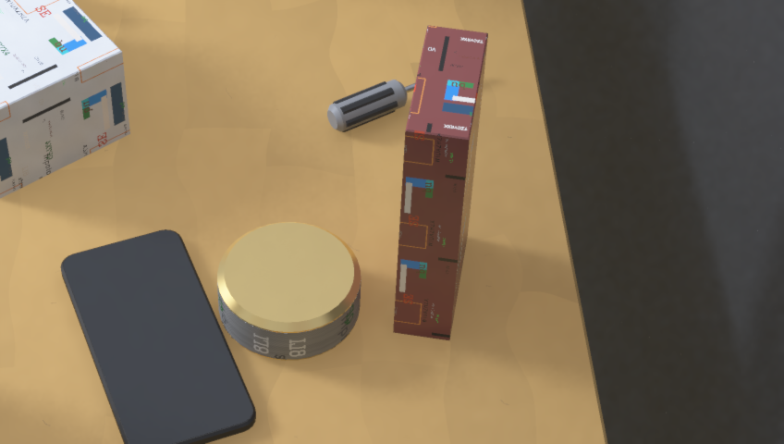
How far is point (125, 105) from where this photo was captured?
1.187 m

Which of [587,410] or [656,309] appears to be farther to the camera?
[656,309]

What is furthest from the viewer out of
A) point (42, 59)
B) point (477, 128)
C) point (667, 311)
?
point (667, 311)

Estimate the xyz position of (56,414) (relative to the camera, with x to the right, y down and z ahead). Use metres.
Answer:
(-0.192, 0.111, 1.059)

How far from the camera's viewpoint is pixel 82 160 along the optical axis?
3.910 feet

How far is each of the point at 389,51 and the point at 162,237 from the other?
0.230 metres

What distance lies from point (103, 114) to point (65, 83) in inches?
1.84

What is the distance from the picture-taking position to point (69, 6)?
3.865 feet

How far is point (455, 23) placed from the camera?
129.2 centimetres

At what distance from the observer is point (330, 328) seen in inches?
42.39

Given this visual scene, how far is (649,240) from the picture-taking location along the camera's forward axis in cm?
142.7

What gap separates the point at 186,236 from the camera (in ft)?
3.780

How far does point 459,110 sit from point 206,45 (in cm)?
32.9

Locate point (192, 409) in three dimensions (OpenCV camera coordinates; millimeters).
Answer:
(-114, 107, 1055)

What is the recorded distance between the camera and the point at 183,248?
113.5 centimetres

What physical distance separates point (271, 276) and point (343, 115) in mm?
158

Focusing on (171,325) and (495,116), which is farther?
(495,116)
